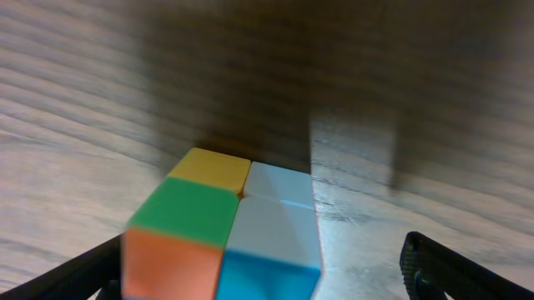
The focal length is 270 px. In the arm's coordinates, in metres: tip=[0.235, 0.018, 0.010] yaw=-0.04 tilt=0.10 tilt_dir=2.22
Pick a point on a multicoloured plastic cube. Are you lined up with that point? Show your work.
Multicoloured plastic cube: pixel (225, 225)
Spot straight below the gripper: (271, 206)
Error right in the image ≈ -0.010 m
Error up in the image ≈ 0.021 m (measured in the arm's xy plane; from this camera angle, the point appears below the landing spot)
Image right, in the arm's axes = (cos(yaw), sin(yaw)) = (cos(-0.04), sin(-0.04)) = (0.999, -0.040)
Image up, in the arm's axes = (-sin(yaw), cos(yaw)) = (0.040, 0.999)
Move = error right · image right + error up · image up = -0.010 · (0.999, -0.040) + 0.021 · (0.040, 0.999) = (-0.009, 0.021) m
Target = tip + move = (0.235, 0.018) + (-0.009, 0.021) = (0.226, 0.039) m
Length of the move = √((-0.009)² + 0.021²) = 0.023 m
Lined up (within 0.02 m)? 0.023 ≥ 0.02, so no
